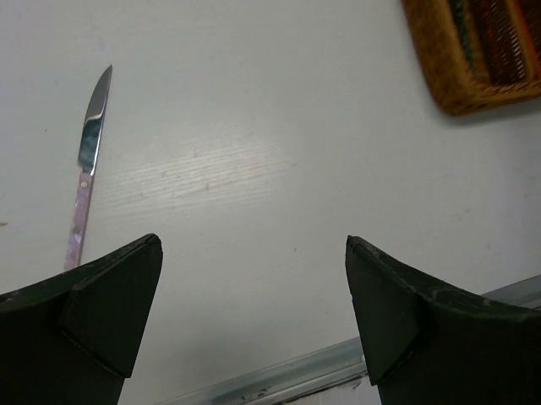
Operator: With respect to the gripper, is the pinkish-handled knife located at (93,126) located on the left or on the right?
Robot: The pinkish-handled knife located at (93,126)? left.
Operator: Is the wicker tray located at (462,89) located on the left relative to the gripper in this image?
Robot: nope
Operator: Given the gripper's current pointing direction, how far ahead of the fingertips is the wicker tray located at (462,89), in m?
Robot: About 0.264 metres, forward only.
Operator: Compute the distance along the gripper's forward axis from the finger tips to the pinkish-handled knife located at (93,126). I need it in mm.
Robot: The pinkish-handled knife located at (93,126): 198 millimetres.
